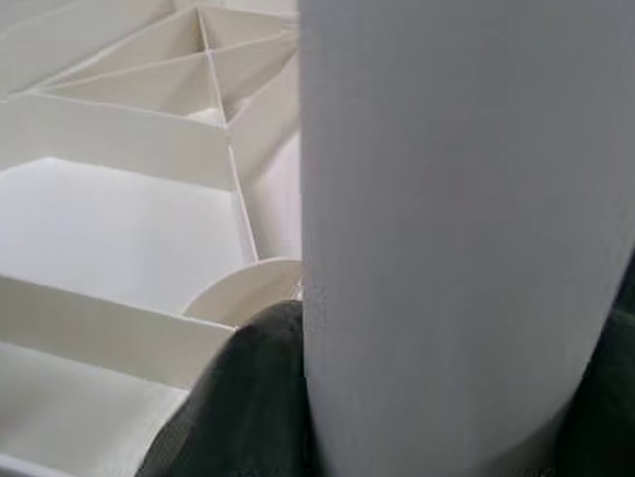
Q1. Distance from camera to point 381,464: does it exceed 100 mm?
A1. no

Q2. Would you say point 551,414 lies more than 30 mm from where the camera is?
A2. yes

Q3. I'd like to know which is nearer the camera: point 420,146 or point 94,59.
A3. point 420,146

